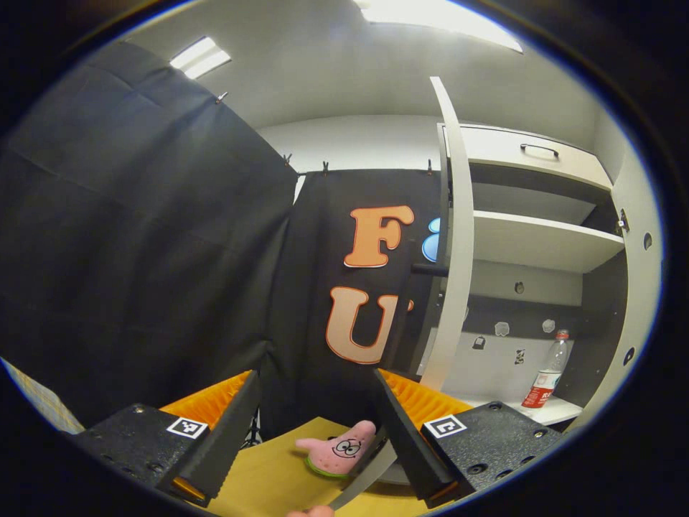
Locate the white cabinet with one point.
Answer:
(542,240)

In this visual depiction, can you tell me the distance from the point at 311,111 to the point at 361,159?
986mm

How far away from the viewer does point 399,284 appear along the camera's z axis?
80.1 centimetres

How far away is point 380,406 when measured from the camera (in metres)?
0.111

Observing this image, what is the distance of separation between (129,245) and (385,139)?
1.807 m

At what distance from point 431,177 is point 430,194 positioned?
0.327ft

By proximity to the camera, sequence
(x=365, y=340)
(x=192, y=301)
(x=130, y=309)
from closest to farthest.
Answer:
(x=130, y=309) → (x=192, y=301) → (x=365, y=340)

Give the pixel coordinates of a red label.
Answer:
(540,396)

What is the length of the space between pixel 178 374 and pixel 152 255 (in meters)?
0.430

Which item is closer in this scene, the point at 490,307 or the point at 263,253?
the point at 490,307

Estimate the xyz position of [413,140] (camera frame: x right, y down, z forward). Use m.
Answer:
(0.554, -1.025, 1.502)

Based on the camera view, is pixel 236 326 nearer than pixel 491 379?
No

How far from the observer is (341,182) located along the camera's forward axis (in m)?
0.971

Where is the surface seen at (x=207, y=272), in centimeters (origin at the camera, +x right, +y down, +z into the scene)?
(-43.1, 5.0, 63.4)

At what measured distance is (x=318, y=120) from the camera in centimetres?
191.1

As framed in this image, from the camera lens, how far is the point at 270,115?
1972 millimetres

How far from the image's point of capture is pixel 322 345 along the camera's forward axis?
80.9 cm

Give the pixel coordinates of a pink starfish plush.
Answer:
(339, 449)

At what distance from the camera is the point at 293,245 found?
0.932 meters

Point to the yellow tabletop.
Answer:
[261,482]

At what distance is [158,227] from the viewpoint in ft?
1.573
